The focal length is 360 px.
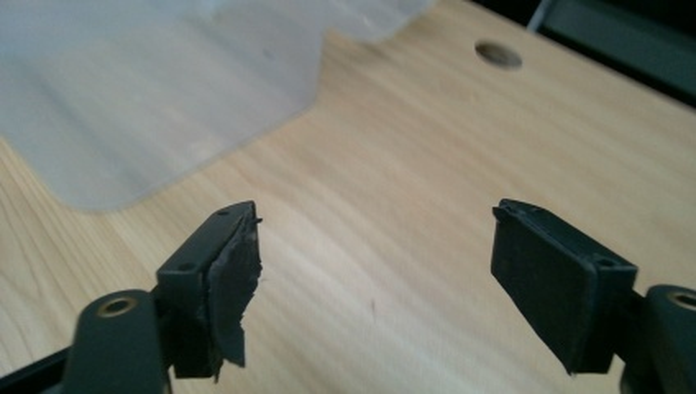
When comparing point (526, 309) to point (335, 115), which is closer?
point (526, 309)

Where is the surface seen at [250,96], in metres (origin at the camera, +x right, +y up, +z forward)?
(-0.056, 0.059, 0.206)

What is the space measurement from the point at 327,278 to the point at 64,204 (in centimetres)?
14.0

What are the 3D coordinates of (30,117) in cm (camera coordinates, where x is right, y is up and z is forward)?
(-12.5, 3.2, 14.0)

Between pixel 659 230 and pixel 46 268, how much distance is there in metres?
0.358

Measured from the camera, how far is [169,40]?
0.153 m

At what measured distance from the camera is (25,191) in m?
0.183

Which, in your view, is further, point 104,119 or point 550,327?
point 104,119

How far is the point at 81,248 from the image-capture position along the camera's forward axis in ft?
0.556

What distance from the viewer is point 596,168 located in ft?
0.885

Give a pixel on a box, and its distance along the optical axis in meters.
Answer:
[146, 99], 0.163 meters

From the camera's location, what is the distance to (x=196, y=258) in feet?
0.225

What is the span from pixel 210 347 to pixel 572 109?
13.92 inches

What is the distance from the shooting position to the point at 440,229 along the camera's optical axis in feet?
0.691

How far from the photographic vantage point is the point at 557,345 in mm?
74

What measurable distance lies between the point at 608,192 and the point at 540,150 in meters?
0.054

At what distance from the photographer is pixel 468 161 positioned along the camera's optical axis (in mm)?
251

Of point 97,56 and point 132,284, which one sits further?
point 132,284
